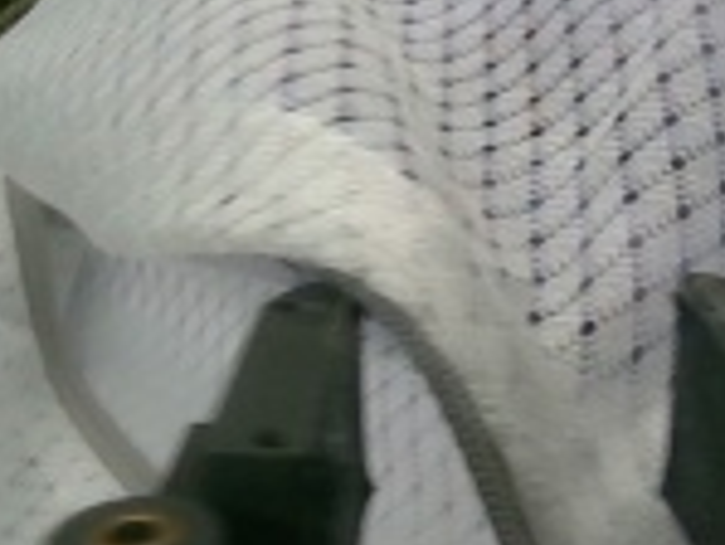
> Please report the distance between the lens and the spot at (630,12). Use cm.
about 15.7 cm
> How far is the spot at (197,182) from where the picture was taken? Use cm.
about 13.8 cm
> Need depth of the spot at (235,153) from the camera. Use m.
about 0.138 m
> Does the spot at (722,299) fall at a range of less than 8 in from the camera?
yes
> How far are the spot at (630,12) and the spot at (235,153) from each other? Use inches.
about 2.5 in
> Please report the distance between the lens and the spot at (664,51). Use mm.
about 151 mm
